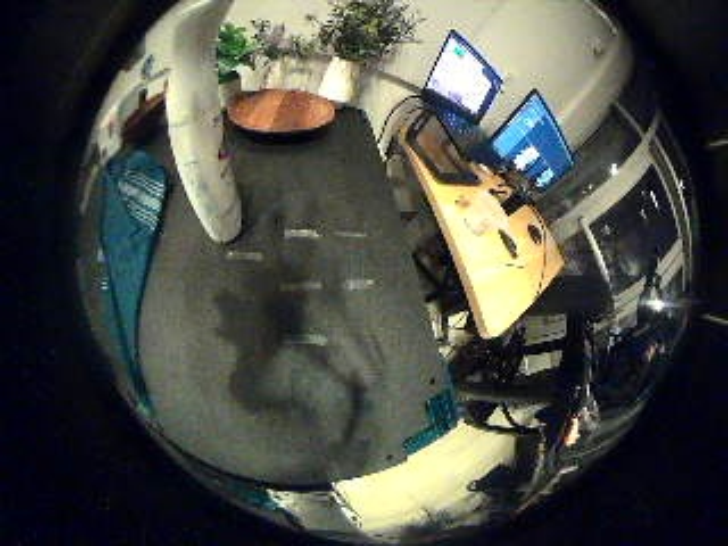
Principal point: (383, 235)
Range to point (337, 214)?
26.2 cm
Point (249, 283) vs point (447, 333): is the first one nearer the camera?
Yes
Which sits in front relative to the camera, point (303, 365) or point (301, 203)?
Point (303, 365)
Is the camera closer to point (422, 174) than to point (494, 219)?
No
